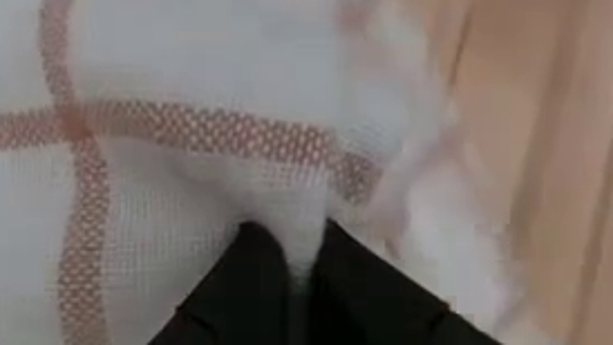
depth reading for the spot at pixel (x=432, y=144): 31 cm
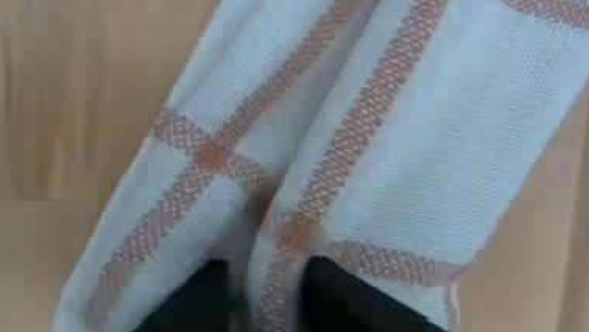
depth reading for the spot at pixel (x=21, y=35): 11 cm
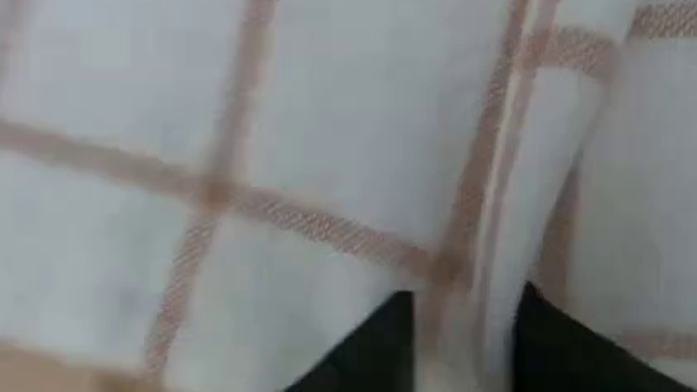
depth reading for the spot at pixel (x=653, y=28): 11 cm
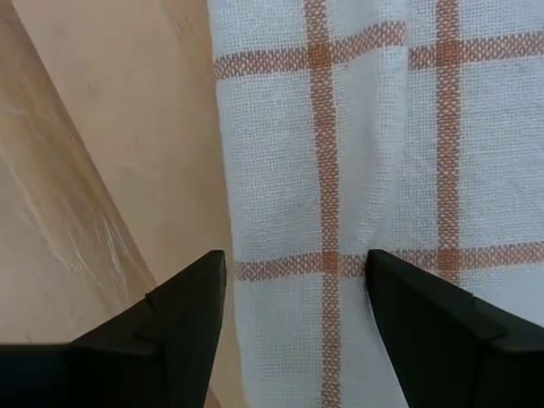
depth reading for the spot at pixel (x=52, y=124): 14 cm
